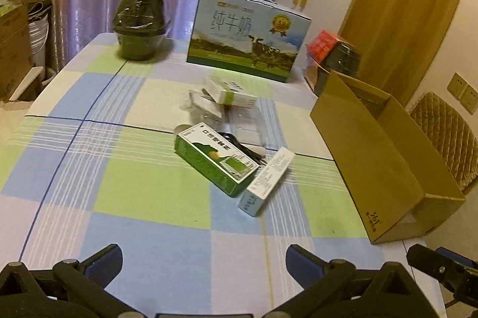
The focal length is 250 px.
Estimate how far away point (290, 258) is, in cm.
13.3
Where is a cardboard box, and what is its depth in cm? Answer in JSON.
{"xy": [404, 191], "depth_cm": 27.4}
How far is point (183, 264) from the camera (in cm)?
26.6
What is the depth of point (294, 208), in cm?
35.3
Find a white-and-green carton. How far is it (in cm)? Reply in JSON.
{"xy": [227, 167], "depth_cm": 33.4}
